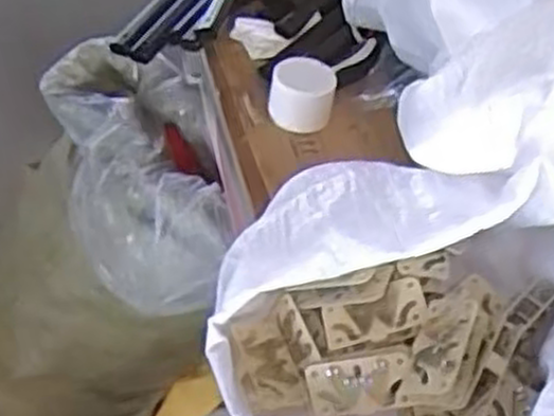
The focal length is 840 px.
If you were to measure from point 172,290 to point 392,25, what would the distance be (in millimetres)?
518

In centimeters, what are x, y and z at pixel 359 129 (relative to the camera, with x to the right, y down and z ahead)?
(8.5, -8.1, 86.6)

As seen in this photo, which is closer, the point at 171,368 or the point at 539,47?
the point at 539,47

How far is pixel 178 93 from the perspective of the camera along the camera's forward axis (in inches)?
51.59

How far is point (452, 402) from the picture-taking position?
0.579 m

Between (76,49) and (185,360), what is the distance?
0.523 m

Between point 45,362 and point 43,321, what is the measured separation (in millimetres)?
74

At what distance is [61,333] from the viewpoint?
128.7cm

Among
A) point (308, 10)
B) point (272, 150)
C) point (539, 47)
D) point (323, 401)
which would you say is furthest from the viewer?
point (308, 10)

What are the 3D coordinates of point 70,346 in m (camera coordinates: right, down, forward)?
(-0.312, 0.210, 1.289)

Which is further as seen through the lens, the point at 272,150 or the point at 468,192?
the point at 272,150

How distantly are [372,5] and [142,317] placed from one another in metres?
0.578

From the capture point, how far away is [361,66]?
91.5cm

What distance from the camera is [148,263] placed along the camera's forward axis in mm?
1204

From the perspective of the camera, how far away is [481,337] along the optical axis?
60.7 cm

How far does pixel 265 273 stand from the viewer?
63.7cm

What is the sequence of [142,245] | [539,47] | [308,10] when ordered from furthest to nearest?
1. [142,245]
2. [308,10]
3. [539,47]

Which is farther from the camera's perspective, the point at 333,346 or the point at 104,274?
the point at 104,274

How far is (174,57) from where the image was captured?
1353 millimetres

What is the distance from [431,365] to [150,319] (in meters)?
0.716

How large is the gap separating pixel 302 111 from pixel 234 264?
0.871 ft

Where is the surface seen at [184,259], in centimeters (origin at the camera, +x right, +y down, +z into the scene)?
(-12.8, 7.2, 117.8)

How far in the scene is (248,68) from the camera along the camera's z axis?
947mm
